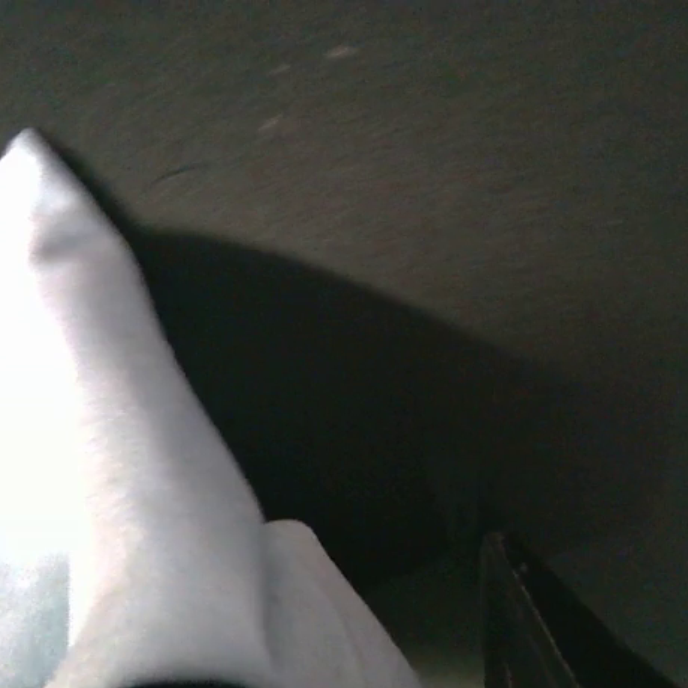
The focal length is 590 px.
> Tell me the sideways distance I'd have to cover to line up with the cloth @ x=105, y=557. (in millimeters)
36 mm left
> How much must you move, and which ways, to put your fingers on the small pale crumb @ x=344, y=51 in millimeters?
9 mm left, then 75 mm up, then 30 mm forward
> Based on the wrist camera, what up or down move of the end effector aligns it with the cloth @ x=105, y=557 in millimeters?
20 mm up
